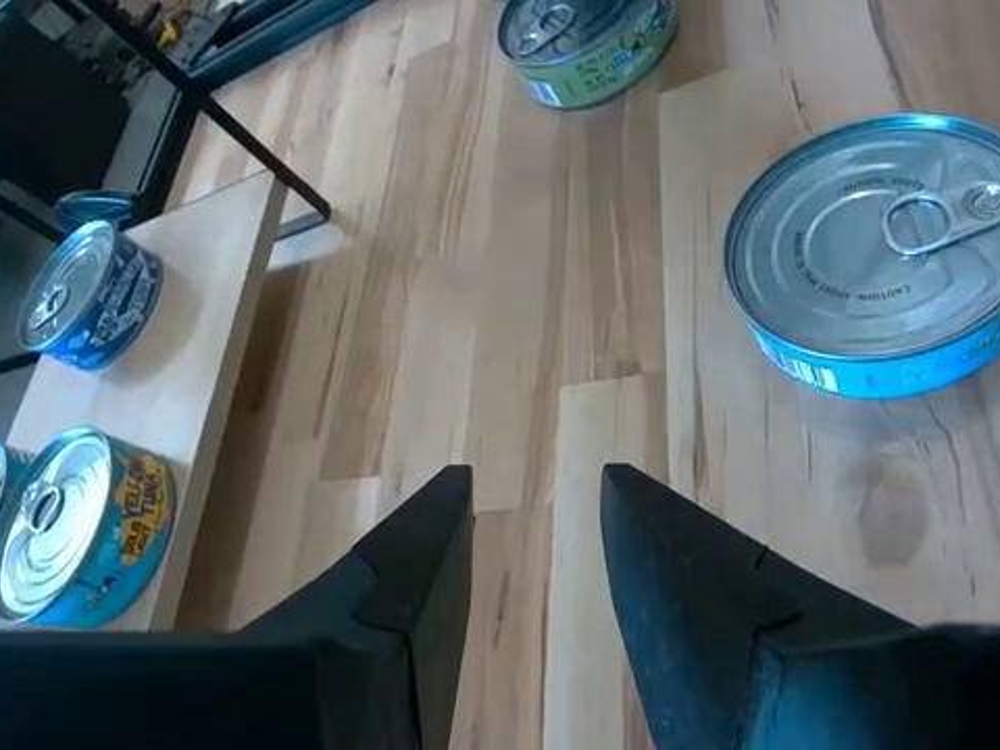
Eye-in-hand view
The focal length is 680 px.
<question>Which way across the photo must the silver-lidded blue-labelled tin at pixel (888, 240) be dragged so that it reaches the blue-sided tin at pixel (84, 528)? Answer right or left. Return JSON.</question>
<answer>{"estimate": "left"}</answer>
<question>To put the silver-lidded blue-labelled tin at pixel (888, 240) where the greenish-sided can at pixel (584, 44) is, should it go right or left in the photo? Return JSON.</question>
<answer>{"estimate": "left"}</answer>
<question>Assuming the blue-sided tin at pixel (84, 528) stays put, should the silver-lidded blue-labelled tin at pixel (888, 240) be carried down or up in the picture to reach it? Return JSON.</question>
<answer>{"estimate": "down"}</answer>
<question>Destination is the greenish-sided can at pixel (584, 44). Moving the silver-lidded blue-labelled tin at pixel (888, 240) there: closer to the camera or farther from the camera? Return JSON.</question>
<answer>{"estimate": "farther"}</answer>
